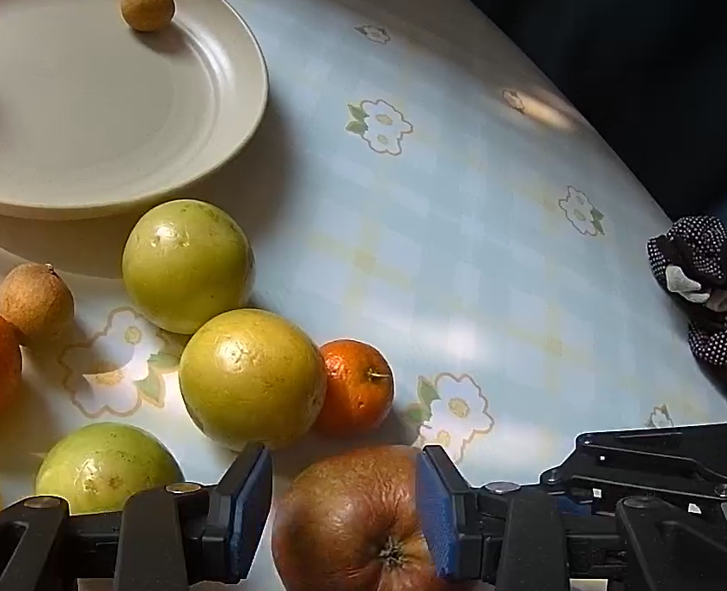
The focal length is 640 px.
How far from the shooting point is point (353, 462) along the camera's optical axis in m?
0.16

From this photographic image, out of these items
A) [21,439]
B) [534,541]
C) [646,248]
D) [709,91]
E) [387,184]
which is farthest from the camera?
[709,91]

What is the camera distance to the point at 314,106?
1.103ft

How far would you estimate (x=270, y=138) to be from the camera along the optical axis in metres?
0.31

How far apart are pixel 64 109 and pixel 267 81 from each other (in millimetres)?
99

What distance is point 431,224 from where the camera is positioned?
0.33m

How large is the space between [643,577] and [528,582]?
1.6 centimetres

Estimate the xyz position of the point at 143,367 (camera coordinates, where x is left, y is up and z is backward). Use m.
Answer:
(0.075, -0.024, -0.210)

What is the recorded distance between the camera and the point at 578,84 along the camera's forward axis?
0.57 metres

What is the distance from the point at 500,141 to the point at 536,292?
12.4 cm

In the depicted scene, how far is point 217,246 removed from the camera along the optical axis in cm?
20.0

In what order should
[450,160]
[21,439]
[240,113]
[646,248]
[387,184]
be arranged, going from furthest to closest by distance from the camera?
[646,248], [450,160], [387,184], [240,113], [21,439]

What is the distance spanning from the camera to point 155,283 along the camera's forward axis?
194mm

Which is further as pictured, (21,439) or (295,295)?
(295,295)

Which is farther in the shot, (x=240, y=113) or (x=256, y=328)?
(x=240, y=113)

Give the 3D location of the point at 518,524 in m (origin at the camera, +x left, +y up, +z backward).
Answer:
(-0.023, -0.034, -0.091)

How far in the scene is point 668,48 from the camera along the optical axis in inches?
20.14

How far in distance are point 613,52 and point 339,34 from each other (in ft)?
0.95

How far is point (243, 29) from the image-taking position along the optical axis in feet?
1.04

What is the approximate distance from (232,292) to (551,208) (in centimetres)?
25.3

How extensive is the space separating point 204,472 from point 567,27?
1.720ft

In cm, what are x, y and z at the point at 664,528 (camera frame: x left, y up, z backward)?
(-4.7, -3.6, -8.7)
